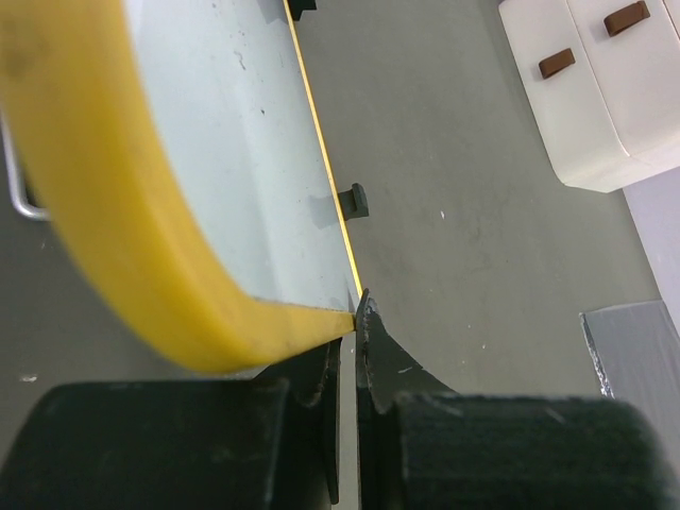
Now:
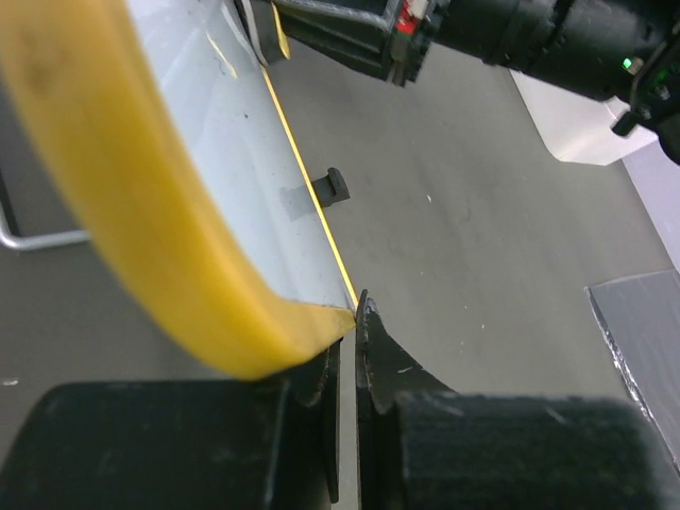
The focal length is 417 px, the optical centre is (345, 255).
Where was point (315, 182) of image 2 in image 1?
[340, 194]
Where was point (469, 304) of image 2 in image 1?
[472, 323]
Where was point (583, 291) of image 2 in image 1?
[578, 317]
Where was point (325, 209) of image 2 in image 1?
[347, 222]
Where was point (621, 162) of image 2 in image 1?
[621, 191]
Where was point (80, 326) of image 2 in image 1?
[103, 325]
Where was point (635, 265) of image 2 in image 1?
[627, 293]
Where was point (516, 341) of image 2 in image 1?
[514, 363]
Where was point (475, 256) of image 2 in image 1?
[481, 276]
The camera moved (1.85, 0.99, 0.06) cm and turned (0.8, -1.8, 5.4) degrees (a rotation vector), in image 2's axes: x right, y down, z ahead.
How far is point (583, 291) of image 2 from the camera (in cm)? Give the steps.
Same point in image 1: (578, 317)
Lens distortion: small
Without the rotation = (578, 317) rotated by (-0.8, 1.8, -5.4) degrees = (601, 301)
Parallax in x = 601 - 583 = 18 px
Pixels from centre = 601 - 345 = 256 px
Depth = (focal length · move right - pixels from centre · move ahead) / parallax = (417 · 1.85 - 256 · 0.06) / 18 = (771.45 - 15.36) / 18 = 756.09 / 18 = 42.0 cm
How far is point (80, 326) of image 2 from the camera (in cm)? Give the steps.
Same point in image 1: (103, 325)
Lens distortion: small
Without the rotation = (103, 325) rotated by (-0.8, 1.8, -5.4) degrees = (127, 351)
Parallax in x = 127 - 80 = 47 px
Pixels from centre = 127 - 345 = -218 px
Depth = (focal length · move right - pixels from centre · move ahead) / parallax = (417 · 1.85 - (-218) · 0.06) / 47 = (771.45 - (-13.08)) / 47 = 784.53 / 47 = 16.7 cm
